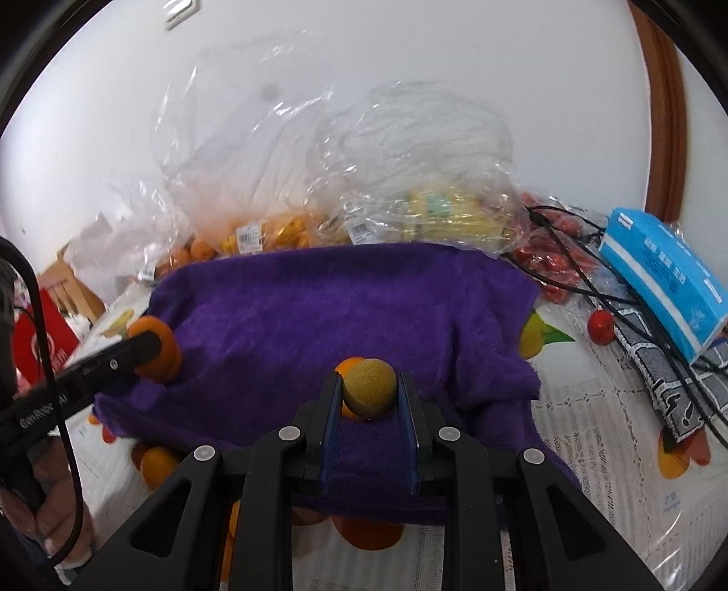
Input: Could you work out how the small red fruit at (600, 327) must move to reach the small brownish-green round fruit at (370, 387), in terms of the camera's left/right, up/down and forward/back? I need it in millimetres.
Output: left: 179, down: 17, back: 56
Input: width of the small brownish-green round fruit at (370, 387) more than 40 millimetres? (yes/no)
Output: no
